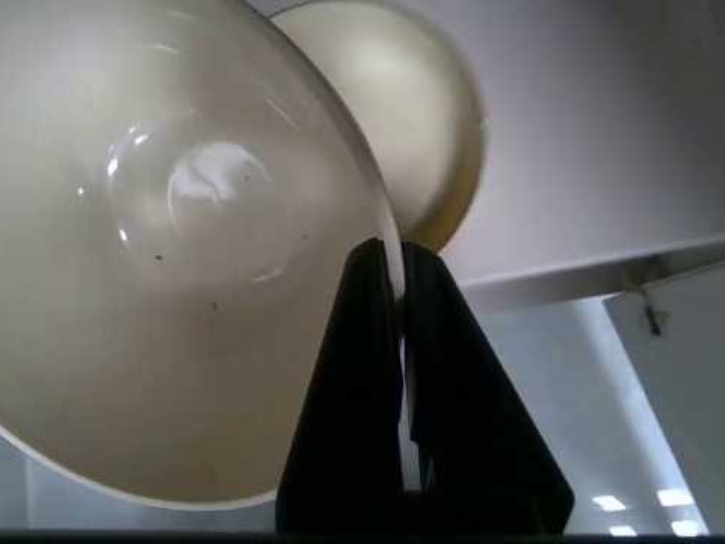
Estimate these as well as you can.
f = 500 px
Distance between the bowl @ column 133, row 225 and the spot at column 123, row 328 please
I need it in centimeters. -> 4.2 centimeters
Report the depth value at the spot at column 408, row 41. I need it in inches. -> 9.9 inches
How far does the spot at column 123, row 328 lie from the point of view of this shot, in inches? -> 7.8 inches
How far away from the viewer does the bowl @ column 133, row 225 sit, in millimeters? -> 200 millimeters
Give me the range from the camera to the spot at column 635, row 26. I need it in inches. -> 8.9 inches
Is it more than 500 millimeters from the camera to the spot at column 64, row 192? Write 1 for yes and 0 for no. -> 0
